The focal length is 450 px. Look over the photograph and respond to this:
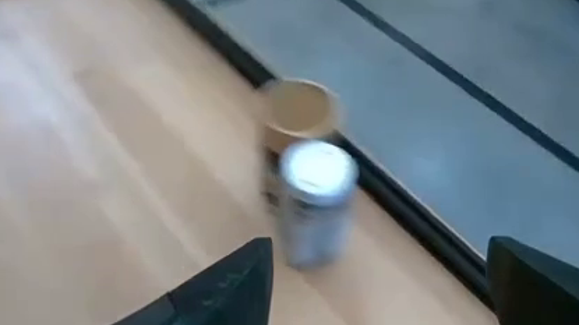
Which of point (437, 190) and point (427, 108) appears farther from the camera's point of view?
point (427, 108)

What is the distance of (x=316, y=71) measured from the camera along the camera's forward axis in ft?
5.99

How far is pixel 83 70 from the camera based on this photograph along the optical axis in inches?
19.67

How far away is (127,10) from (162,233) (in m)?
0.31

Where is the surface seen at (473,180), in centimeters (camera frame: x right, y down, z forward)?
(64.4, 6.3, 152.4)

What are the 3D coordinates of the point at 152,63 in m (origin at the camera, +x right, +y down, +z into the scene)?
(-0.145, -0.106, 0.512)

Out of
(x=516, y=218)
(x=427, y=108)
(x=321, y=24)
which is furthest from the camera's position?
(x=321, y=24)

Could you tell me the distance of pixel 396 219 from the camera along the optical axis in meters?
0.40

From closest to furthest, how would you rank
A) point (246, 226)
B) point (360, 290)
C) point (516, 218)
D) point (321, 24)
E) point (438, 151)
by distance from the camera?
point (360, 290) < point (246, 226) < point (516, 218) < point (438, 151) < point (321, 24)

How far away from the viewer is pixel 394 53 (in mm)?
1928

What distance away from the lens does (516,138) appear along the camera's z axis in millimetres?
1656

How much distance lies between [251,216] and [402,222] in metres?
0.13

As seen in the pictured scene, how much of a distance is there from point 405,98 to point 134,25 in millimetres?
1368

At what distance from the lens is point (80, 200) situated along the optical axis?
402mm

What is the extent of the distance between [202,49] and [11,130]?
20.5 centimetres

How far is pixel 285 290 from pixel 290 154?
0.12 metres

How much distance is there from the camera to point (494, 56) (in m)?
1.96

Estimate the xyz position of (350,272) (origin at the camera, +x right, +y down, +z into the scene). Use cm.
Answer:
(5.1, 9.1, 36.9)

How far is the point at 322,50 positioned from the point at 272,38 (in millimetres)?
216

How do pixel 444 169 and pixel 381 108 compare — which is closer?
pixel 444 169

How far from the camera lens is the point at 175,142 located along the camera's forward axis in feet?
1.46

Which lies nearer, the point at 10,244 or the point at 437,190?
the point at 10,244

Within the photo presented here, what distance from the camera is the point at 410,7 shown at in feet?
7.06
